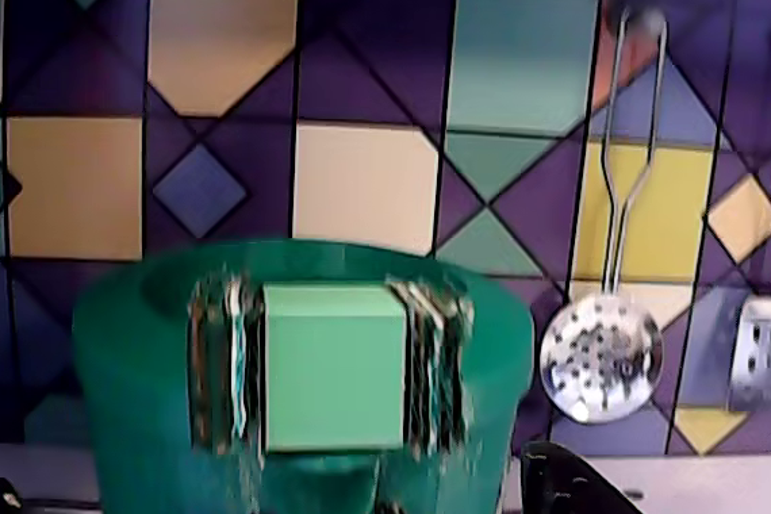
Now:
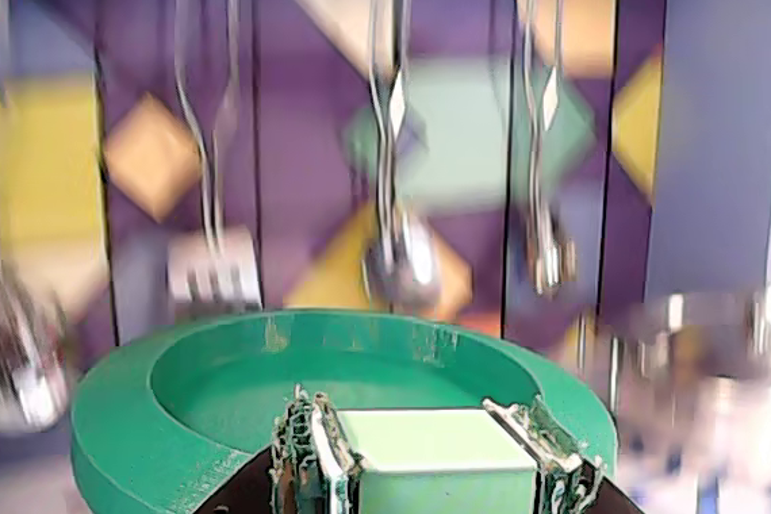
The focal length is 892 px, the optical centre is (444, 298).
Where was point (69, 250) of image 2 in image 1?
[666, 293]
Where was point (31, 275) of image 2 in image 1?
[635, 308]
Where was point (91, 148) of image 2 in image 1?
[700, 211]
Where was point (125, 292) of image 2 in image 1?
[698, 333]
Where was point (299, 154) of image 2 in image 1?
out of view
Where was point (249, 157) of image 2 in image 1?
out of view
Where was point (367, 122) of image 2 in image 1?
out of view
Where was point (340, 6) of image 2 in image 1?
out of view
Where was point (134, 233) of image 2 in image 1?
[716, 286]
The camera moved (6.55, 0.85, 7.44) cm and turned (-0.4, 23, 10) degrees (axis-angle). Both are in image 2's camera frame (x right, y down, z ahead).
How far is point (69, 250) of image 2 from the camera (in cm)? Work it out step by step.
Same point in image 1: (666, 293)
Lens distortion: too large to triangulate
Depth by eye ~ 28.3 cm
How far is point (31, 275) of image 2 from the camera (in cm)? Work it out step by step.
Same point in image 1: (635, 308)
Lens distortion: too large to triangulate
Depth by eye ~ 27.6 cm
